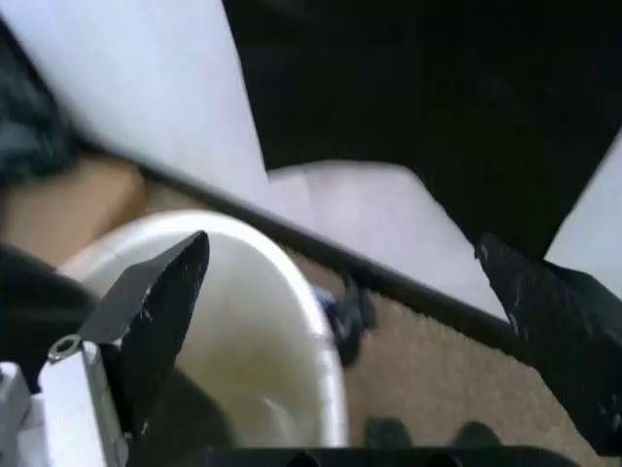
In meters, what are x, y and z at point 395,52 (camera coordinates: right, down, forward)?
(0.072, -0.114, 0.258)

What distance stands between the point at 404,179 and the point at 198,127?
1.090 feet

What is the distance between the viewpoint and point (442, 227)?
1.227 feet

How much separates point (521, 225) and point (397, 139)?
0.12 metres

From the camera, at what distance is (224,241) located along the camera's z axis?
278 millimetres

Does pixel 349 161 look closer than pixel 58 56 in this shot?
Yes

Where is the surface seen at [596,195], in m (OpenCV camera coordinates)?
(0.245, -0.026, 0.265)

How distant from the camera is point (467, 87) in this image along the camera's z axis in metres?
0.23

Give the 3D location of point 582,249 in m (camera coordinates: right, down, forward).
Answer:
(0.265, 0.009, 0.300)

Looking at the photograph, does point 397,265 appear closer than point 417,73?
No

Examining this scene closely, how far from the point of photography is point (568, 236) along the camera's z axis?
0.986ft

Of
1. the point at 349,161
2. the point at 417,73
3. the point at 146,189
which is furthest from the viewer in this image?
the point at 146,189

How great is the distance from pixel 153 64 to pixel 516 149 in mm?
474

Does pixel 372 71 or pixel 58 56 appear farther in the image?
pixel 58 56

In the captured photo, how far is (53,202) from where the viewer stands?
62.8cm

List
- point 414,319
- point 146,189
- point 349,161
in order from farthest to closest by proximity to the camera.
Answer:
point 146,189, point 414,319, point 349,161

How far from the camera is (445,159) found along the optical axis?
0.931 feet

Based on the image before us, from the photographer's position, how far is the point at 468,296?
42.6 centimetres

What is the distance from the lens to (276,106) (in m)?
0.32

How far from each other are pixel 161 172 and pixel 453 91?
0.59 metres

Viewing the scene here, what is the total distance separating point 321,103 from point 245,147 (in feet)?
0.65

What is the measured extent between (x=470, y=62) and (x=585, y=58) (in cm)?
6.6

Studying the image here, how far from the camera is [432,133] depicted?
281 millimetres
